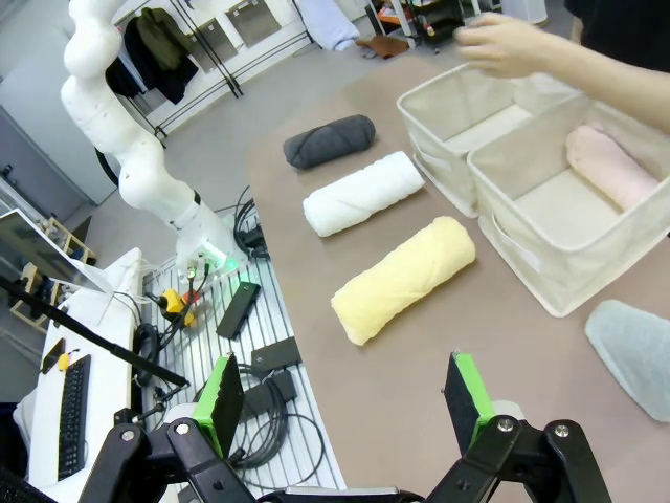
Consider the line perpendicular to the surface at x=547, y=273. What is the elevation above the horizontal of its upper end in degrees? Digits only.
2
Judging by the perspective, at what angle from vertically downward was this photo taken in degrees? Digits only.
44
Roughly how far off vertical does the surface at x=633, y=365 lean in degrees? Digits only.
2
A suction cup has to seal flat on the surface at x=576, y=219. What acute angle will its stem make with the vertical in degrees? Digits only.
1
